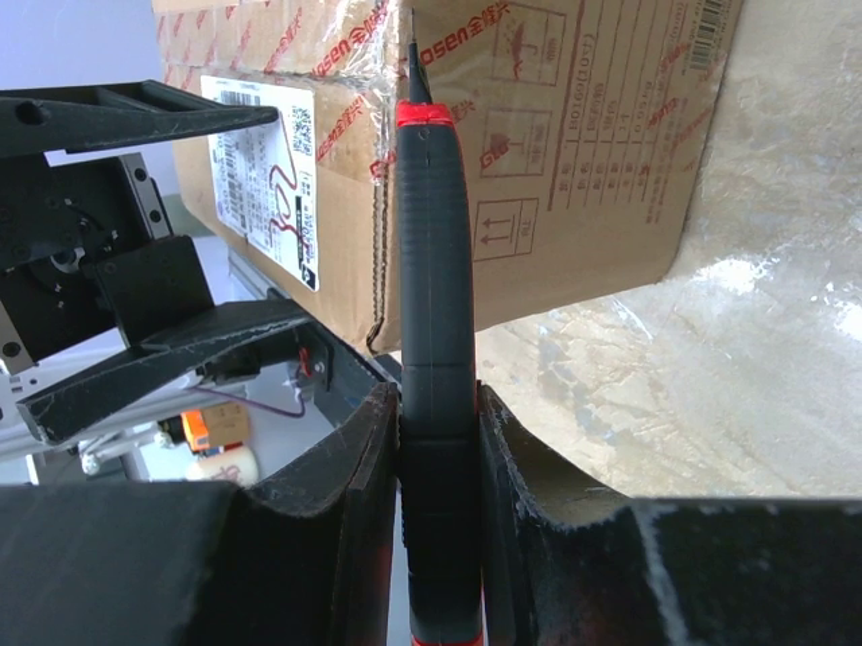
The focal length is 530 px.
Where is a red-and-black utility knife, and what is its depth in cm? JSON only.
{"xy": [438, 454], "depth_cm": 11.4}
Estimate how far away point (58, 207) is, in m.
0.21
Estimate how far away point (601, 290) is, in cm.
25.6
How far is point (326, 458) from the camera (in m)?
0.09
